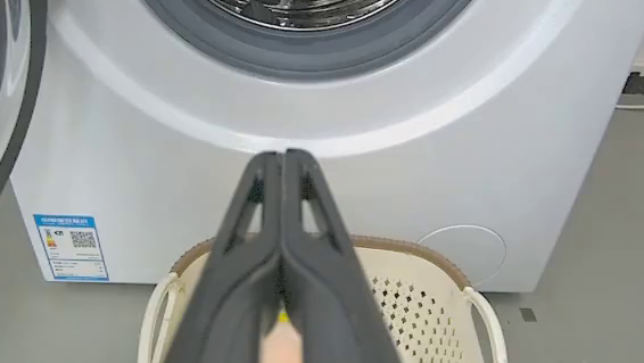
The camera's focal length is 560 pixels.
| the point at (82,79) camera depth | 495 millimetres |
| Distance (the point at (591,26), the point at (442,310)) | 307 millimetres |
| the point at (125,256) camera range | 645 millimetres |
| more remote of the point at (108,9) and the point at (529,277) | the point at (529,277) |
